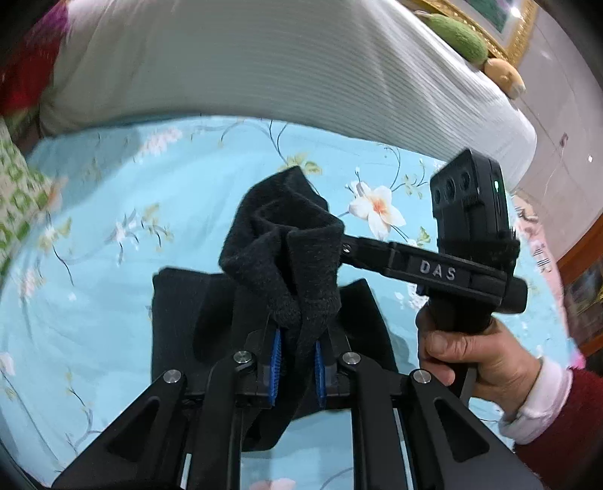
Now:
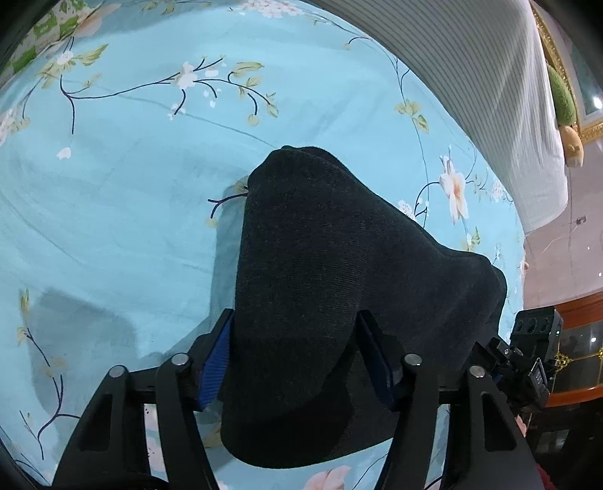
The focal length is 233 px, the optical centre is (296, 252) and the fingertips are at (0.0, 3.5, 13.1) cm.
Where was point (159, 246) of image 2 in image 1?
[127, 337]
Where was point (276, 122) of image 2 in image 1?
[172, 245]
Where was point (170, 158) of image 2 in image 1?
[122, 289]
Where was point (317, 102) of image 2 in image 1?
[199, 213]
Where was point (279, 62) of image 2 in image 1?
[170, 193]
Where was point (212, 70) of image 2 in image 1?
[132, 222]
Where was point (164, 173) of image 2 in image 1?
[122, 299]
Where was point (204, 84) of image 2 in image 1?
[130, 234]
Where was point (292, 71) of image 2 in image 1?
[179, 197]
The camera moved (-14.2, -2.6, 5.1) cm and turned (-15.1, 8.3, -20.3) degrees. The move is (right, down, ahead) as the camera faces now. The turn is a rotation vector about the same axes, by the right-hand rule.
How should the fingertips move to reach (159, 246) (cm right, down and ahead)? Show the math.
Match in image 1: (127, 337)
Lens distortion: too large to triangulate
Estimated depth ≈ 11.7 cm
Right of the camera ≈ -7.9 cm
Down from the camera ≈ -0.4 cm
Offset = (right, down, depth) - fingertips = (-7.9, -0.4, 11.7) - (0.0, 3.5, 13.1) = (-7.9, -3.9, -1.4) cm
Between the fingers? no
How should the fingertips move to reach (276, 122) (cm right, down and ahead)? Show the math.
Match in image 1: (172, 245)
Lens distortion: too large to triangulate
Estimated depth ≈ 15.8 cm
Right of the camera ≈ -1.6 cm
Down from the camera ≈ -10.0 cm
Offset = (right, down, depth) - fingertips = (-1.6, -10.0, 15.8) - (0.0, 3.5, 13.1) = (-1.6, -13.5, 2.7) cm
Between the fingers? no
